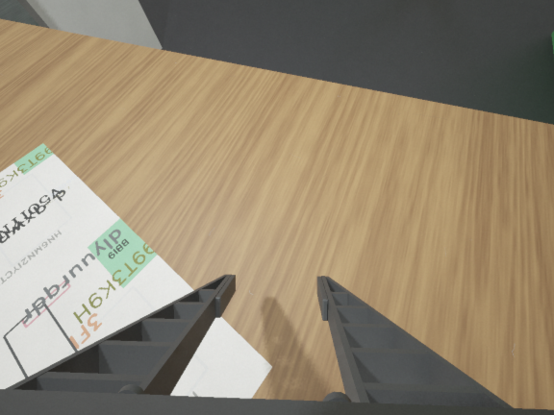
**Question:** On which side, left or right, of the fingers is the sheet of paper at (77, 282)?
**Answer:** left

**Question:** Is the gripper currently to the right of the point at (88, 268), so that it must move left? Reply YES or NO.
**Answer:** YES

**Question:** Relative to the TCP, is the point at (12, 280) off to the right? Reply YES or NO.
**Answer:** NO

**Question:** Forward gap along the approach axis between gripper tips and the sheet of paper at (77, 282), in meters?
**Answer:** 0.035 meters

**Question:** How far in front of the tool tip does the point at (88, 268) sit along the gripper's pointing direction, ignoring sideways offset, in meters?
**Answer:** 0.040 meters

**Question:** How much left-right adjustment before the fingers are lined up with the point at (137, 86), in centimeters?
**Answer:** left by 16.7 centimeters

